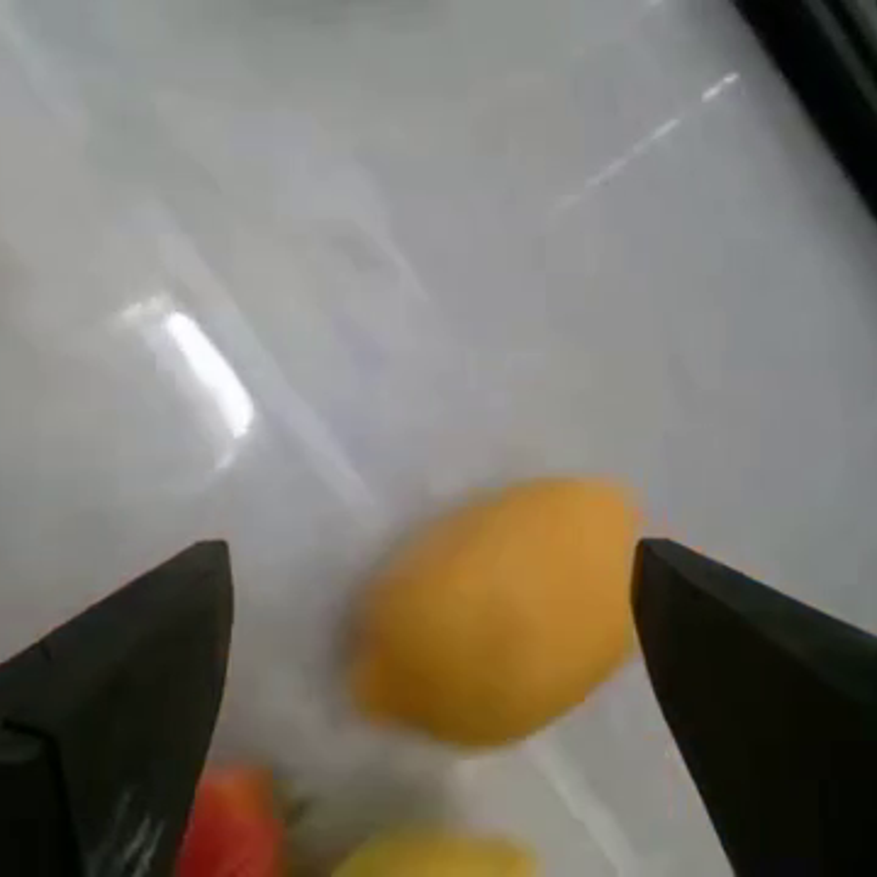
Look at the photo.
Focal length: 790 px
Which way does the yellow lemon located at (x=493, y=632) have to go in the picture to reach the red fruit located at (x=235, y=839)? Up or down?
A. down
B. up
A. down
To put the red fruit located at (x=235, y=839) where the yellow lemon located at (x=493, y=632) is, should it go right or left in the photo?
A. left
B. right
B. right
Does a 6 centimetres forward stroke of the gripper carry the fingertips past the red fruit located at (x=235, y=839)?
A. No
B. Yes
B. Yes
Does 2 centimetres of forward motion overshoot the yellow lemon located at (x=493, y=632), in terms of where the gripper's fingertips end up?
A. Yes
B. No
B. No
